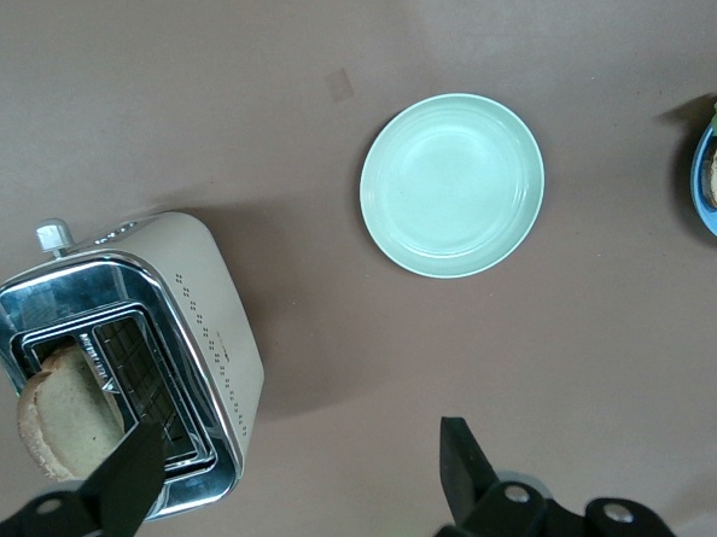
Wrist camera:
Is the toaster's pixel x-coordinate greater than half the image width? no
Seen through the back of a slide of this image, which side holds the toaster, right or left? right
